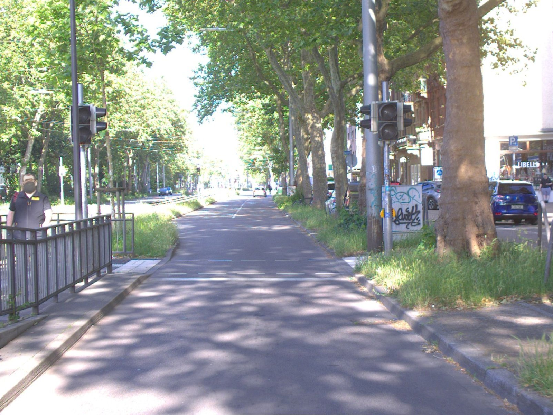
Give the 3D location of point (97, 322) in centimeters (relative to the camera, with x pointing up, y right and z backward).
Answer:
(-126, -199, -1312)

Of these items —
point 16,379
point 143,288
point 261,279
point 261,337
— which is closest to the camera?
point 16,379

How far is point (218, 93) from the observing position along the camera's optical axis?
75.7 metres

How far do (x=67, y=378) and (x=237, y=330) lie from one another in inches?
149

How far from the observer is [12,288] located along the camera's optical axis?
1163 centimetres

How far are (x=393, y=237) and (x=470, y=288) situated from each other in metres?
13.1

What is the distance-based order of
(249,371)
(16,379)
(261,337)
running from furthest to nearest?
(261,337)
(249,371)
(16,379)

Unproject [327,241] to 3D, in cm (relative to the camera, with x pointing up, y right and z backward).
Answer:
(-92, 139, -3226)

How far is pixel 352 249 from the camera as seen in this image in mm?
25396

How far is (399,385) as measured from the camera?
9457mm

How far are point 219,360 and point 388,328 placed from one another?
133 inches

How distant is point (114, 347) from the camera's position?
11869 mm

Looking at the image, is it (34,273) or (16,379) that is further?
(34,273)

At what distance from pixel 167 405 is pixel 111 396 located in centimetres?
62

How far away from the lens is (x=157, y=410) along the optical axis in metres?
8.35

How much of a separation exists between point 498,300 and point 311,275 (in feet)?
25.9

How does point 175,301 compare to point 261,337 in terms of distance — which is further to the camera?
point 175,301

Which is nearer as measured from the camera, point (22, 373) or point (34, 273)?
point (22, 373)

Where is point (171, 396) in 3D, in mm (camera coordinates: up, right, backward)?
(-1411, -785, -8893)

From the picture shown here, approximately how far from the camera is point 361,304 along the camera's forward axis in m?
16.2

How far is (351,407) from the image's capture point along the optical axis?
861 cm

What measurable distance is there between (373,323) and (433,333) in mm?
1886

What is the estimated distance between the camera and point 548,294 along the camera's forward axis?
557 inches
